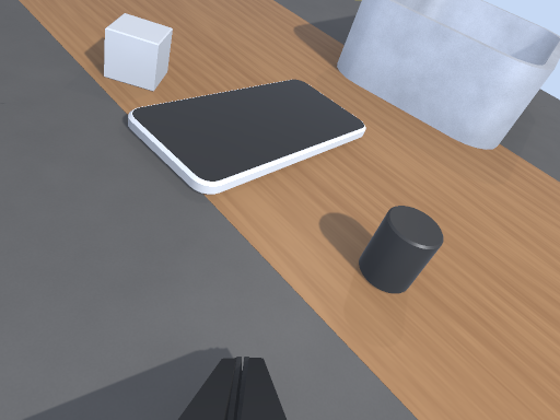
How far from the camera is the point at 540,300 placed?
22.4 centimetres

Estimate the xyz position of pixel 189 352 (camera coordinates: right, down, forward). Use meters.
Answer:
(-0.031, 0.049, 0.147)

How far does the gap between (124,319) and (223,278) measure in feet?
0.138

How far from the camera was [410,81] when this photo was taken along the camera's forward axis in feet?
1.148

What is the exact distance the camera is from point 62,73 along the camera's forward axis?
0.832 ft

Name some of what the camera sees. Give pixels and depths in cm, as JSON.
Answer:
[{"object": "cube", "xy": [137, 51], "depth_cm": 25.2}, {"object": "bin", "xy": [451, 63], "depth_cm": 32.7}, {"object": "phone", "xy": [243, 132], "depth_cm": 24.7}, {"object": "cylinder", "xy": [400, 248], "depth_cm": 17.8}]

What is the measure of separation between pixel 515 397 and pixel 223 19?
0.377m

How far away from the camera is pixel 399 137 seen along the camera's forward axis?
322 mm

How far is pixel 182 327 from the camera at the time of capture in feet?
0.502

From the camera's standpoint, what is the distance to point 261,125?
0.259m

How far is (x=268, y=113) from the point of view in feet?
0.896

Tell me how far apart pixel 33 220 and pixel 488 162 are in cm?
31.4

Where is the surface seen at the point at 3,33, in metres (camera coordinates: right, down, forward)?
(-0.175, -0.112, 0.269)

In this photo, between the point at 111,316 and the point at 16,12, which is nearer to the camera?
the point at 111,316

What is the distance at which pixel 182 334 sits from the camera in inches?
5.95

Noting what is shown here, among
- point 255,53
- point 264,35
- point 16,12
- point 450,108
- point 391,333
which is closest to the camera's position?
point 391,333

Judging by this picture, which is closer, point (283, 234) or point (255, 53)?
point (283, 234)

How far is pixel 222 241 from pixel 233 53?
21.5 centimetres
